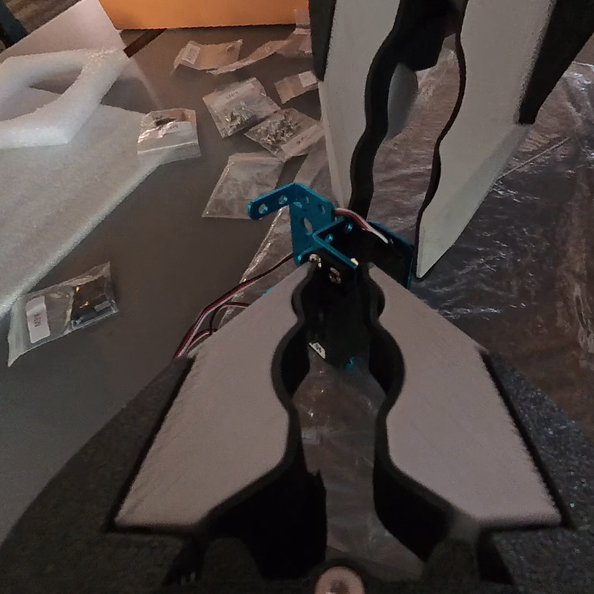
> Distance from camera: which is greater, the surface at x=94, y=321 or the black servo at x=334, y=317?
the surface at x=94, y=321
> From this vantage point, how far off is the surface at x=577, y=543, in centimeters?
~5.5 centimeters
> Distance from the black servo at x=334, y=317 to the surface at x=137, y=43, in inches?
~16.3 inches
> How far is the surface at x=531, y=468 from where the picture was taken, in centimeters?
~6.6 centimeters
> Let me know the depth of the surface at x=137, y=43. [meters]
~0.450 meters
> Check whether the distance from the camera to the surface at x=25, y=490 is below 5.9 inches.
no
